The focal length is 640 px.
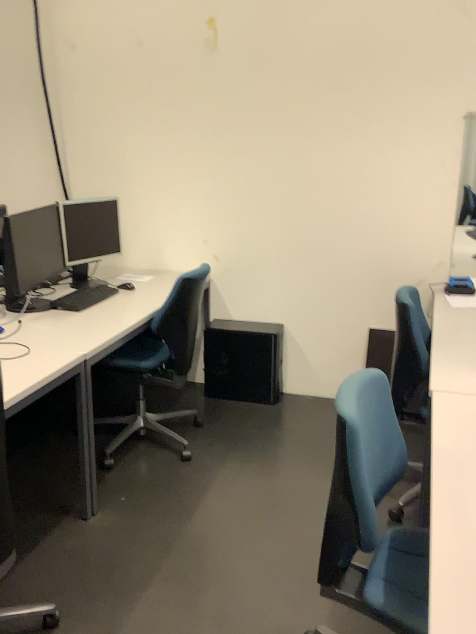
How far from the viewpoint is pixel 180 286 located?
10.0ft

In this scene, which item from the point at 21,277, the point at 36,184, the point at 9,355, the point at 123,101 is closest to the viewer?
the point at 9,355

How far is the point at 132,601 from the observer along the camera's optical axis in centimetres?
215

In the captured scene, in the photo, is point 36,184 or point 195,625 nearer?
point 195,625

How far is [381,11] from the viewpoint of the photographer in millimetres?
3349

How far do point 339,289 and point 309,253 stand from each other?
277mm

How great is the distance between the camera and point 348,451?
1.61 metres

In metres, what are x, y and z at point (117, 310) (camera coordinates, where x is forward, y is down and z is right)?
(3.01, -0.03, -0.57)

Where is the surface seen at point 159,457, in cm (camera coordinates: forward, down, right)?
(318, 70, -39)

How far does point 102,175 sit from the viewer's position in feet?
13.2

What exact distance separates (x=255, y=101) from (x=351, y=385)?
2433 mm

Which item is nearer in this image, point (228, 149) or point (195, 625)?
point (195, 625)

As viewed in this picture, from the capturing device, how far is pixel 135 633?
2.01 m

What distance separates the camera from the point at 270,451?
10.7 ft

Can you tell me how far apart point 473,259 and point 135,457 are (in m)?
2.10

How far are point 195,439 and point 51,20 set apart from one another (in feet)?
8.63

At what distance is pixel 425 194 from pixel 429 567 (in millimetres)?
2639

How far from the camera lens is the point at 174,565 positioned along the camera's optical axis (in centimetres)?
234

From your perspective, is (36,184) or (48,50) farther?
(36,184)

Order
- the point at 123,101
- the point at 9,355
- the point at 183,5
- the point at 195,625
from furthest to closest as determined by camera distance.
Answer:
the point at 123,101 > the point at 183,5 > the point at 9,355 > the point at 195,625

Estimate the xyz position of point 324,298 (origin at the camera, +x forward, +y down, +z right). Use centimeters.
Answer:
(382, -11, 52)

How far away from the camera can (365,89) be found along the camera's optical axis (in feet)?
11.4

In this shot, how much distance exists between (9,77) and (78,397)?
2487 mm
